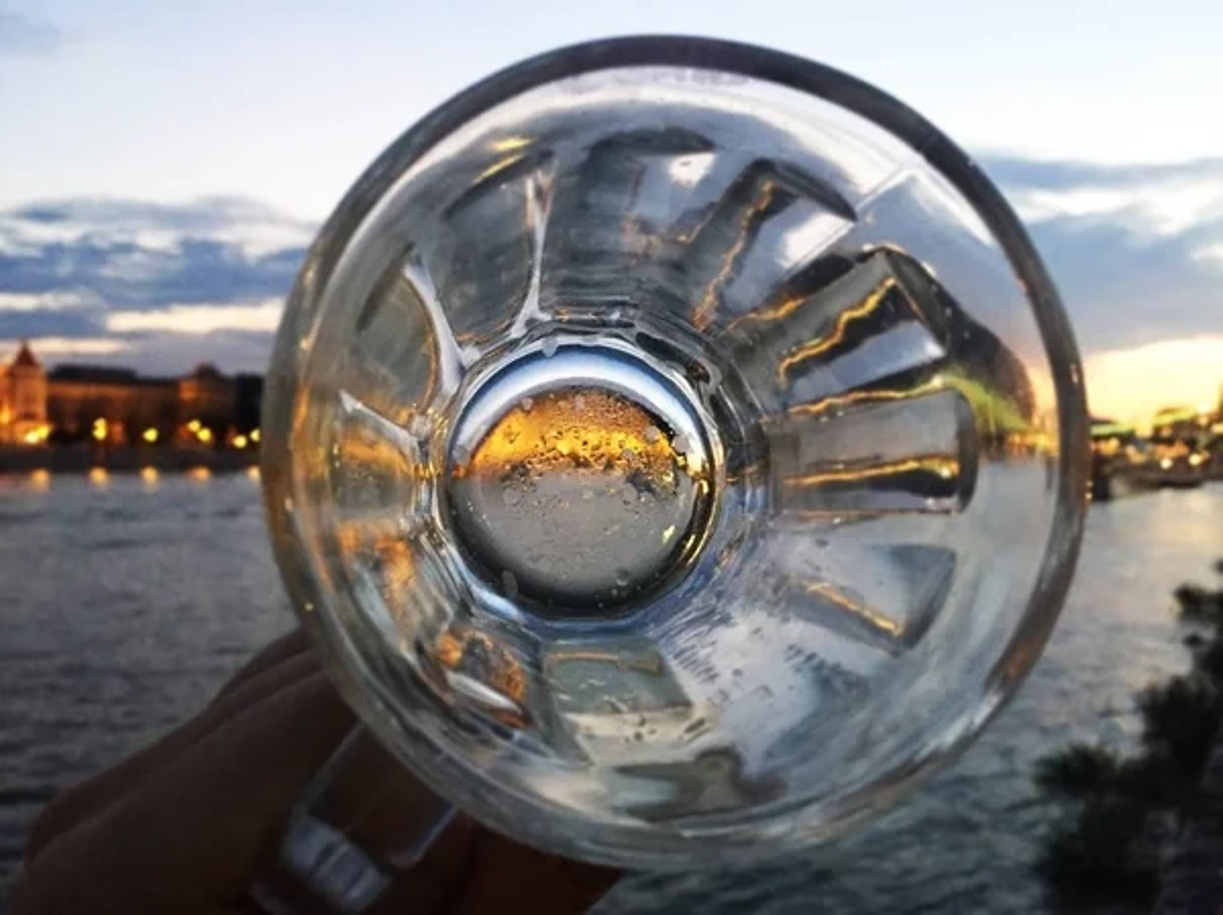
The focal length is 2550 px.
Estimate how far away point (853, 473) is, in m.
0.307
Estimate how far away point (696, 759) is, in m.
0.273
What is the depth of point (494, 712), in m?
0.274
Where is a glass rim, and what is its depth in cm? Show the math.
Location: (783, 78)
Edge pixels: (306, 267), (1083, 475)
Apparent span = √((1083 - 306)² + (475 - 267)²) = 804 px
Physical span ≈ 8.3 cm
Distance from the camera = focal length · physical span / apparent span = 2550 · 8.3 / 804 = 26.3 cm
